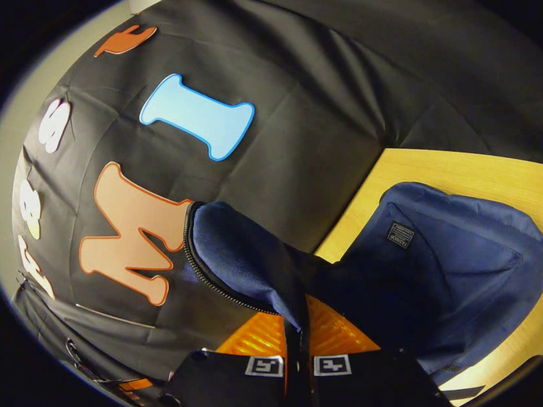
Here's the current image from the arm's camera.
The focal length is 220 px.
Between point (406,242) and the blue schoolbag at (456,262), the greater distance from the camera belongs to point (406,242).
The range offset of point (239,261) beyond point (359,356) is 2 in.
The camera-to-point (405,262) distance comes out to 8 in.
